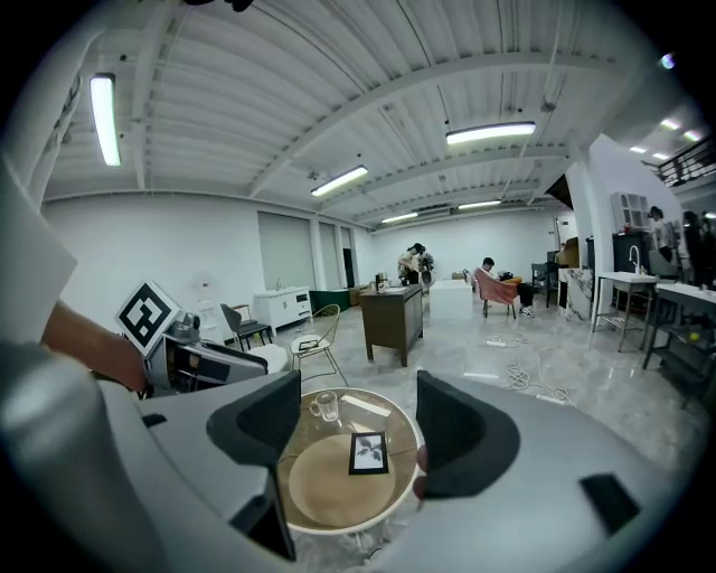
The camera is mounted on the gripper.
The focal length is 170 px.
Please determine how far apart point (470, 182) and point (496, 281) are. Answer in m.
2.63 meters
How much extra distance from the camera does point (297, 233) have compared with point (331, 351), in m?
1.81 meters
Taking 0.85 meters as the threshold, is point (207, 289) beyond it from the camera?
yep
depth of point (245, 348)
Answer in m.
2.33 meters
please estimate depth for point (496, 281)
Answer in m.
2.30 meters
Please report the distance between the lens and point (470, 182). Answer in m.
3.18 meters
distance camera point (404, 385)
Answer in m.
1.29 meters
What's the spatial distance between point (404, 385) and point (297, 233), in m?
3.93 meters
